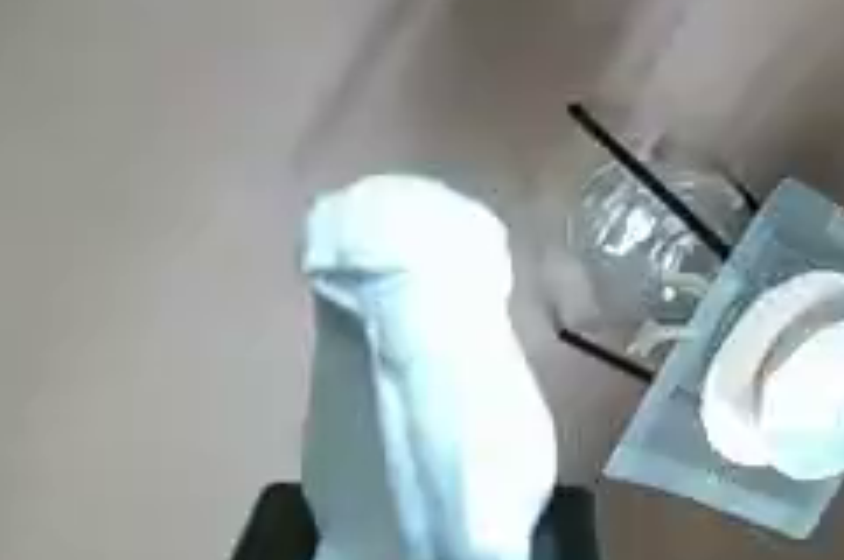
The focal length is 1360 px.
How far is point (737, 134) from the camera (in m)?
0.611
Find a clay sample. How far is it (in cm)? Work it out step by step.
Pixel: (414, 446)
Opposite edges: (302, 461), (554, 465)
Apparent size = √((554 - 302)² + (465 - 461)²) = 252 px
Actual size ≈ 2.7 cm
Depth = focal length · actual size / apparent size = 1360 · 2.7 / 252 = 14.6 cm
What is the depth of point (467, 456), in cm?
13.4
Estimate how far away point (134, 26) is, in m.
0.467
